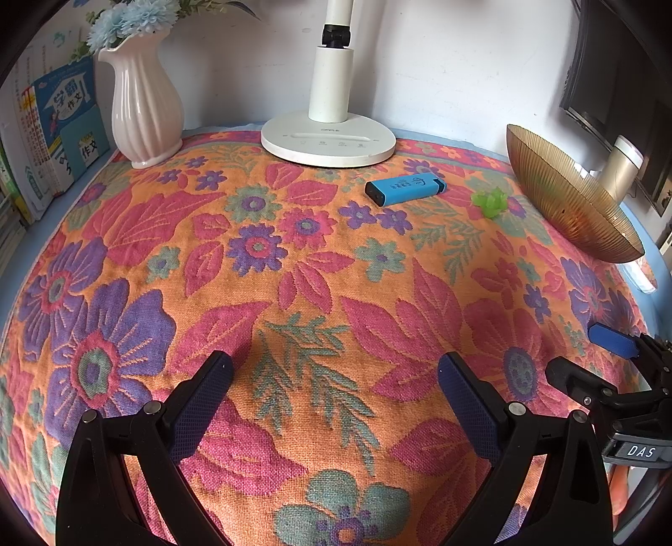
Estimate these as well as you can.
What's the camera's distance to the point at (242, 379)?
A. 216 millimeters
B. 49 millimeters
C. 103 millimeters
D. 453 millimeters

C. 103 millimeters

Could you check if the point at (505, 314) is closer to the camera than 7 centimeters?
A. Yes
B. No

B. No

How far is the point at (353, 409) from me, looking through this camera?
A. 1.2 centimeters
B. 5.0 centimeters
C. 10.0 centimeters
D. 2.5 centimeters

C. 10.0 centimeters

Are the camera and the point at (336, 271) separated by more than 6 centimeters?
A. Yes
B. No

A. Yes

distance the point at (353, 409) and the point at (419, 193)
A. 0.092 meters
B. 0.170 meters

B. 0.170 meters

